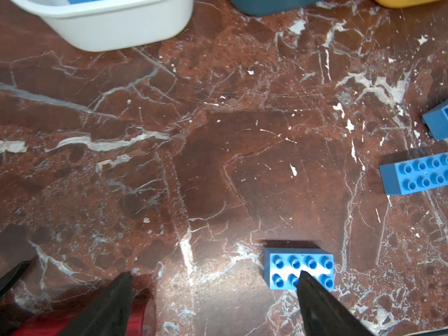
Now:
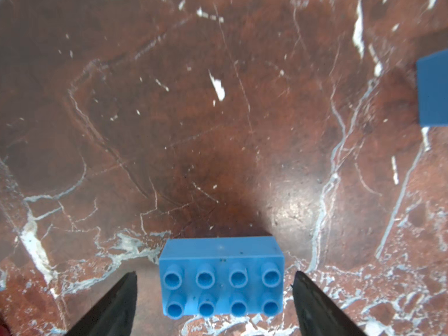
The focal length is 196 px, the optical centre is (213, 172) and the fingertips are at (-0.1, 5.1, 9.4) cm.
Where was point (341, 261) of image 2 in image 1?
[358, 266]
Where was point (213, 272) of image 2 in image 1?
[300, 260]
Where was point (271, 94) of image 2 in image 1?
[318, 175]
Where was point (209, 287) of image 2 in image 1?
[298, 268]
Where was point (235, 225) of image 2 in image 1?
[300, 241]
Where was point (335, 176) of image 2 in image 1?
[350, 216]
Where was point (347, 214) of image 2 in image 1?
[358, 238]
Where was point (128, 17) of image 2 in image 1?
[256, 138]
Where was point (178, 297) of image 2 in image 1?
[281, 274]
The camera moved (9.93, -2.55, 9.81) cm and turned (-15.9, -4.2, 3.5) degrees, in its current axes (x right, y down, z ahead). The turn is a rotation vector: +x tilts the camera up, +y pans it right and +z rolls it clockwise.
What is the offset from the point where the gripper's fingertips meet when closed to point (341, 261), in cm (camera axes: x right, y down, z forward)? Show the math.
Same point in image 1: (358, 266)
Lens distortion: small
With the camera's turn undone = (358, 266) rotated by (15.9, 4.2, -3.5) degrees = (372, 200)
Disparity in y = 200 - 261 = -61 px
Pixels from centre = 200 - 172 = 28 px
Depth = (focal length * move down - pixels from centre * move ahead) / disparity = (196 * (-2.55) - 28 * 9.81) / (-61) = (-499.8 - 274.68) / (-61) = -774.48 / (-61) = 12.7 cm
Right of the camera: about 8.3 cm
Down from the camera: about 5.4 cm
Offset = (right, down, depth) - fingertips = (8.3, 5.4, 12.7) - (-0.1, 5.1, 9.4) = (8.4, 0.3, 3.3) cm
Between the fingers? no
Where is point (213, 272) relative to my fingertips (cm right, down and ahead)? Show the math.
Same point in image 1: (300, 260)
Lens distortion: small
With the camera's turn undone = (300, 260) rotated by (15.9, 4.2, -3.5) degrees = (314, 197)
Disparity in x = 314 - 213 = 101 px
Pixels from centre = 314 - 213 = 101 px
Depth = (focal length * move right - pixels from centre * move ahead) / disparity = (196 * 9.93 - 101 * 9.81) / 101 = (1946.28 - 990.81) / 101 = 955.47 / 101 = 9.5 cm
Right of the camera: about 0.0 cm
Down from the camera: about 4.5 cm
Offset = (right, down, depth) - fingertips = (0.0, 4.5, 9.5) - (-0.1, 5.1, 9.4) = (0.1, -0.6, 0.1) cm
Between the fingers? yes
